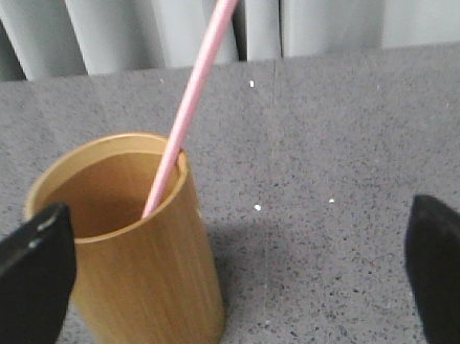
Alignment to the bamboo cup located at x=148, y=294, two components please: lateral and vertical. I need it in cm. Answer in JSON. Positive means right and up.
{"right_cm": -4.8, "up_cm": -10.9}

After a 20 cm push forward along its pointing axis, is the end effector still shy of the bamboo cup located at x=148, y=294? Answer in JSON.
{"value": false}

